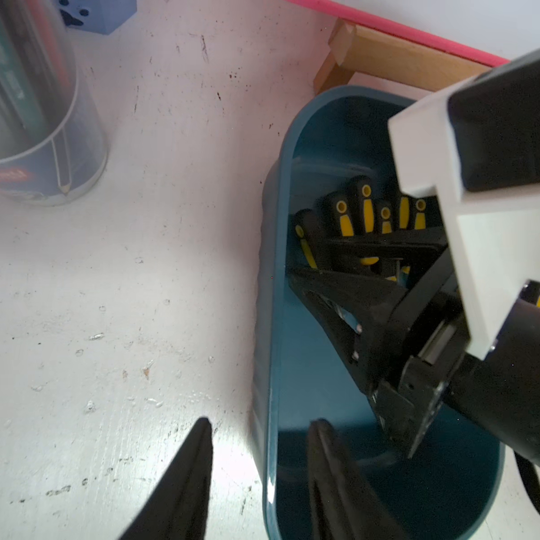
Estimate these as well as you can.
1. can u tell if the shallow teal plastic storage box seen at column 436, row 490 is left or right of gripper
Right.
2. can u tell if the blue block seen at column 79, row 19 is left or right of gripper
Left.
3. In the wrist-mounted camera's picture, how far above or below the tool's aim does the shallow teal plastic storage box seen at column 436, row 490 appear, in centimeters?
13cm down.
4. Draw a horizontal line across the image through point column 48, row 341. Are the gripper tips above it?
No.
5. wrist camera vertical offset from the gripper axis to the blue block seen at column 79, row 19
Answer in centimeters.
13cm up.
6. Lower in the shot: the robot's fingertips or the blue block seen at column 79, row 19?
The robot's fingertips.
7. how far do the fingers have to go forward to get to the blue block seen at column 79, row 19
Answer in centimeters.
Roughly 14cm.
